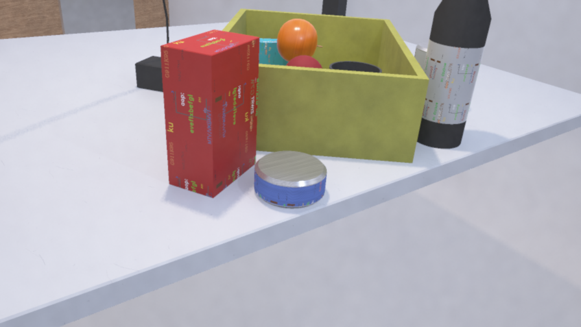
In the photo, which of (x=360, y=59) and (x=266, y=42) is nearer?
(x=266, y=42)

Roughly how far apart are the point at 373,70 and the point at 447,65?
12.5 cm

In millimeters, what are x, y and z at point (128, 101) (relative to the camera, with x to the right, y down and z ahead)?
(-271, -104, 808)

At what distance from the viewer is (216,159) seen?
538mm

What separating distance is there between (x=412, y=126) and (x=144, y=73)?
1.583 feet

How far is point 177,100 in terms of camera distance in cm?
51.8

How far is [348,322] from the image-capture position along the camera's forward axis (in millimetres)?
1472

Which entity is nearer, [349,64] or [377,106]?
[377,106]

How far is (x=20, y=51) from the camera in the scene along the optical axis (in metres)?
1.027

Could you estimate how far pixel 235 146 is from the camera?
57.0cm

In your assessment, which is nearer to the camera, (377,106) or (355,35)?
(377,106)

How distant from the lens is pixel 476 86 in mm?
1005

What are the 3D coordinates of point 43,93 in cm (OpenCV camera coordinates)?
(-41.9, -11.8, 81.5)

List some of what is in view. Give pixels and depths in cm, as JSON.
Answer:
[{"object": "can", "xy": [290, 179], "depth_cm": 53.3}, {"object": "box", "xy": [210, 109], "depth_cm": 50.4}]

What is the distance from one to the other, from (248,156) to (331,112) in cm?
12.5

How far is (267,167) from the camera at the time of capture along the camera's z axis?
0.555m

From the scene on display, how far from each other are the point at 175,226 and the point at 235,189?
0.323 feet

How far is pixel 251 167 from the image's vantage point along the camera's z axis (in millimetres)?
628
